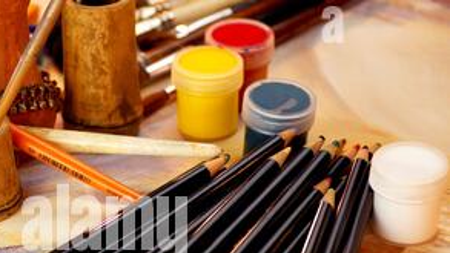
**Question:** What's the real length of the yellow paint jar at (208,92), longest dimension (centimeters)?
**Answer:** 4.7

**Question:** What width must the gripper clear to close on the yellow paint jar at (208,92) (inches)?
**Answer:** 1.2

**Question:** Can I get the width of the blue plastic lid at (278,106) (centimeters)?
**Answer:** 3.5

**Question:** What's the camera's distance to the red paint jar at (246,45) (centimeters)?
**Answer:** 77.5

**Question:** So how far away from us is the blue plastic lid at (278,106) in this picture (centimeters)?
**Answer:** 72.3

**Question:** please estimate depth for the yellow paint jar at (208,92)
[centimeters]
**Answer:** 74.2

